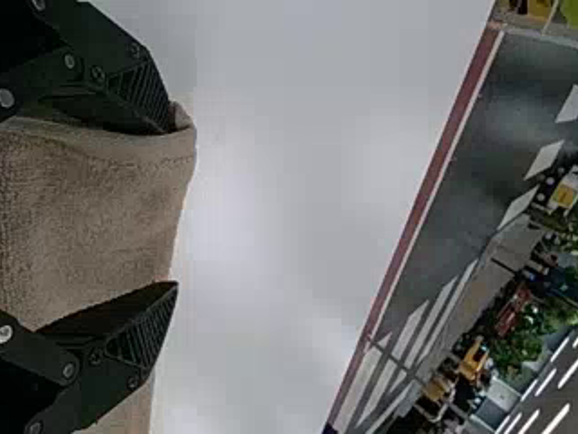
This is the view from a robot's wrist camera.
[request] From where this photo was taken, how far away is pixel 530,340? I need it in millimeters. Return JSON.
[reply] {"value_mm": 9893}
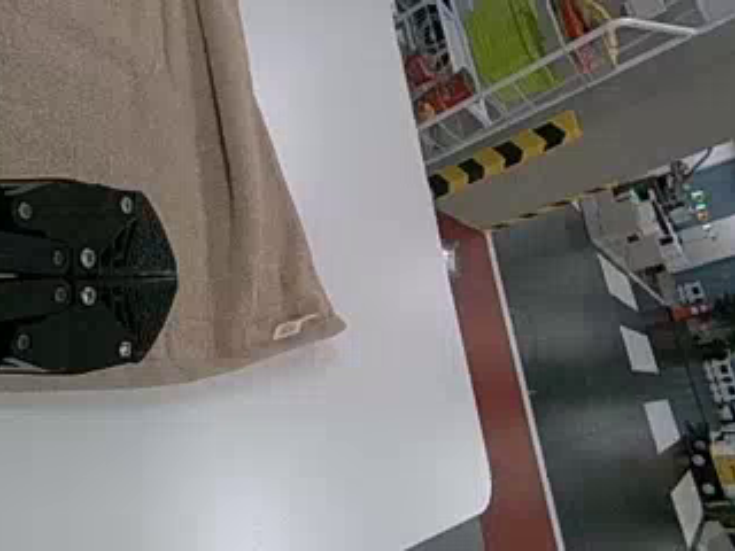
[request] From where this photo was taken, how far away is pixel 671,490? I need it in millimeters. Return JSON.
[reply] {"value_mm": 5665}
